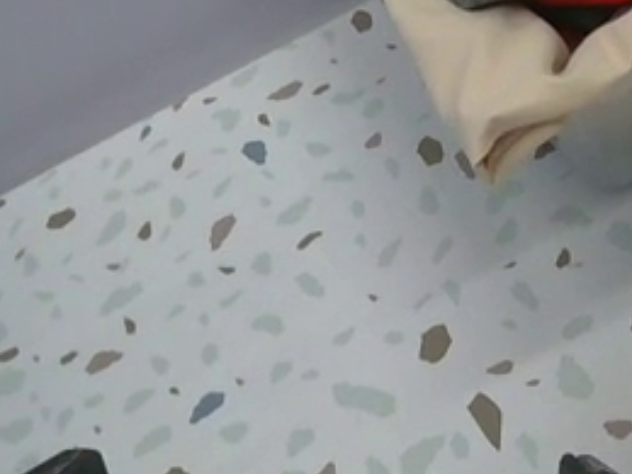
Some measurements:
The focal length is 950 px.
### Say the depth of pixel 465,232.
0.438 meters.

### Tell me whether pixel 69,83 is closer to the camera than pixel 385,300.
No.

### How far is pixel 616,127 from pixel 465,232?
0.102 meters.

